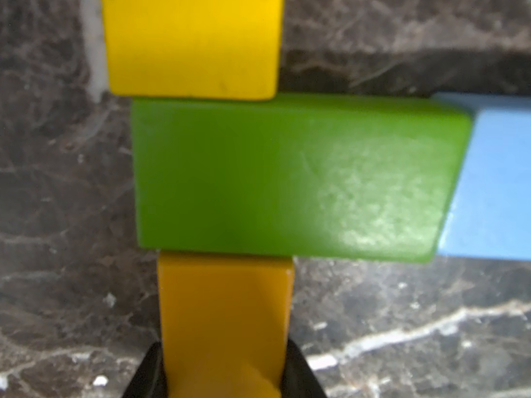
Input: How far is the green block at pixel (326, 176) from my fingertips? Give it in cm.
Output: 6.4 centimetres away.
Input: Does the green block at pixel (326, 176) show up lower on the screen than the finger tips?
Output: No.
